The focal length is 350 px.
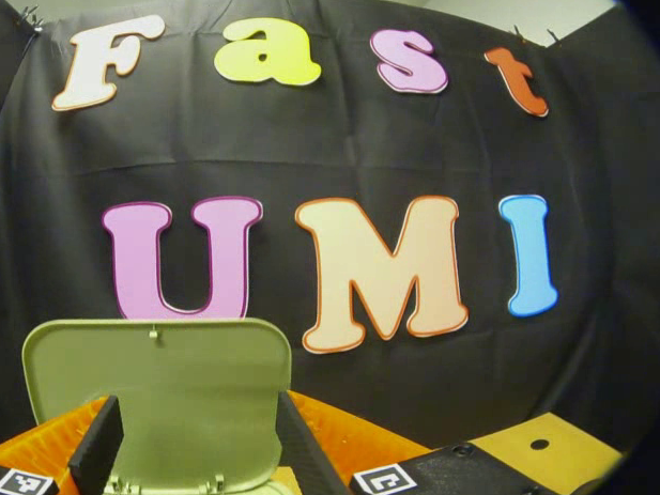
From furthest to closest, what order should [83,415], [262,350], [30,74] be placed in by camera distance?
[30,74] > [262,350] > [83,415]

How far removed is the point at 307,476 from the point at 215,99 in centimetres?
68.5

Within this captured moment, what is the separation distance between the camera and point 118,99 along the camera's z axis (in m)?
0.544

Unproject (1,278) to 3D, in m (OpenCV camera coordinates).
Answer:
(-0.659, 0.081, 0.458)

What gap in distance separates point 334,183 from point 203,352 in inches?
18.99

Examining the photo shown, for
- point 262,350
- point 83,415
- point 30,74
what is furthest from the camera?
point 30,74

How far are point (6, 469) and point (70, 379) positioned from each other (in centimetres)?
14.3

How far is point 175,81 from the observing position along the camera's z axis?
578mm

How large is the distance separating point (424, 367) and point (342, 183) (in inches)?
17.30

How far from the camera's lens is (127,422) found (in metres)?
0.179

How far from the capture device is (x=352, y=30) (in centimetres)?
69.2

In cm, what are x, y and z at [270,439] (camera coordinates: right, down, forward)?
(-3.3, 17.5, 23.3)

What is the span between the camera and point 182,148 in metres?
0.566

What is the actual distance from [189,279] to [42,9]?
1.078 m

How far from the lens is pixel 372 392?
0.633 m

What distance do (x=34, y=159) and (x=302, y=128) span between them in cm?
56.9

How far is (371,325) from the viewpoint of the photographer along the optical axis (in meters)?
0.623

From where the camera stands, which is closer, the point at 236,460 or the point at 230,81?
the point at 236,460

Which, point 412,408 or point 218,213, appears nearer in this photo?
point 218,213

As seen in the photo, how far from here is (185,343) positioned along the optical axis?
7.60 inches

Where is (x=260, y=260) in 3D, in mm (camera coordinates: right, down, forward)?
(-120, 25, 584)

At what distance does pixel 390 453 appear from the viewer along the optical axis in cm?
9.4

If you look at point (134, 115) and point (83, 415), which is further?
point (134, 115)
